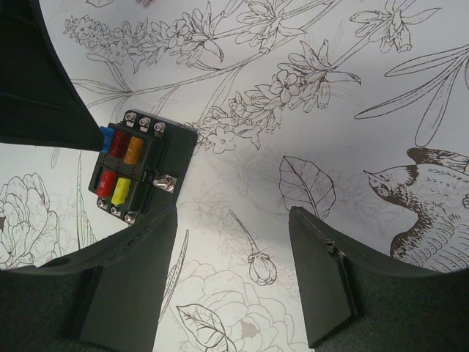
- Before I do anything, I need to know how wide the fuse box located at (143, 158) is. Measure in inches.
- Approximately 2.7in
